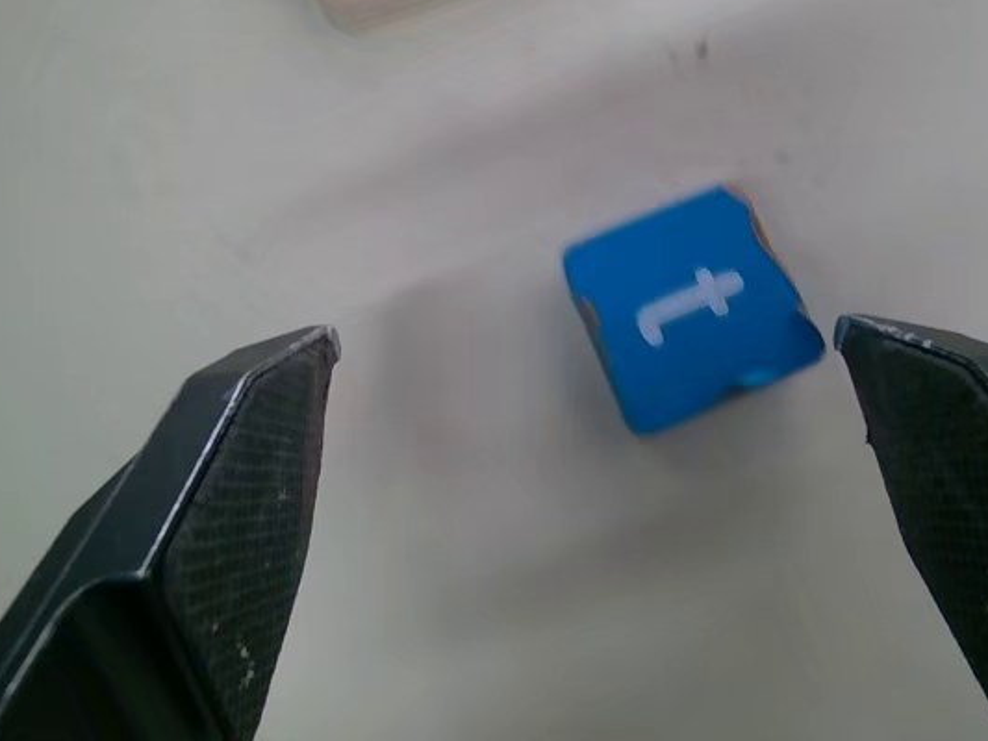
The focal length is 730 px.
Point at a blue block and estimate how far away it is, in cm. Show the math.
Position in the image: (694, 313)
Edge pixels: (598, 346), (780, 268)
Apparent size = sqrt((780 - 598)**2 + (346 - 268)**2) = 198 px
Physical size ~ 2.9 cm
Distance = focal length * physical size / apparent size = 730 * 2.9 / 198 = 10.7 cm
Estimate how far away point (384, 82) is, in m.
0.130
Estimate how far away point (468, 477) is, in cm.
10.6
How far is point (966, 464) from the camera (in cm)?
7.3
